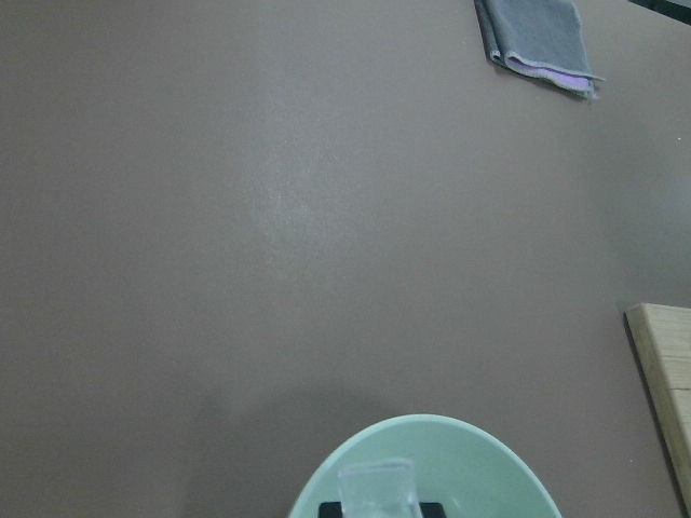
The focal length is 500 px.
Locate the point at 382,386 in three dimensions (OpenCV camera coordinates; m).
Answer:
(0.020, 0.069, 0.276)

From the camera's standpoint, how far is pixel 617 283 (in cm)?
38.7

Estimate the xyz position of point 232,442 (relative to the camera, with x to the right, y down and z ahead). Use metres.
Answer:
(-0.053, 0.085, 0.234)

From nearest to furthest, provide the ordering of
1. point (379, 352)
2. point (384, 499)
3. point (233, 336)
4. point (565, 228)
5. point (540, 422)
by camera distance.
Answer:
point (384, 499), point (233, 336), point (379, 352), point (540, 422), point (565, 228)

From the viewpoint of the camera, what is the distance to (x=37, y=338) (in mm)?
222

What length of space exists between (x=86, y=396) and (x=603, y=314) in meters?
0.336

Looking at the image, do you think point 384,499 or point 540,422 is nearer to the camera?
point 384,499

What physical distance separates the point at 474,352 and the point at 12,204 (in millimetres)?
263

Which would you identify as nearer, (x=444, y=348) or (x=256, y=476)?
(x=256, y=476)

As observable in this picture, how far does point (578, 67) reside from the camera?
0.492 m

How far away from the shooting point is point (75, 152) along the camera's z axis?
26.6 centimetres

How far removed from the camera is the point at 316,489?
0.187 meters

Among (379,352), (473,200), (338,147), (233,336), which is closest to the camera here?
(233,336)

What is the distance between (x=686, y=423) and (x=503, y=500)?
17.9 cm

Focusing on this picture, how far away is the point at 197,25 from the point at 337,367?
0.246 meters

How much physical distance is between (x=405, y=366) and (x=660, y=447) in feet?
0.629

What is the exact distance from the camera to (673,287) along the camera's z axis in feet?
1.355

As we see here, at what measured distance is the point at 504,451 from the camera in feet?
0.721

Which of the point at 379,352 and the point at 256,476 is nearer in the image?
the point at 256,476

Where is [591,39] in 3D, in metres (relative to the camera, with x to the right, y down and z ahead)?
(0.269, -0.244, 0.549)

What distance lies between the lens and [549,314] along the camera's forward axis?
1.135 ft

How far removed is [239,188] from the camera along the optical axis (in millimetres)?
295

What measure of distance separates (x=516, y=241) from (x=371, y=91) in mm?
154
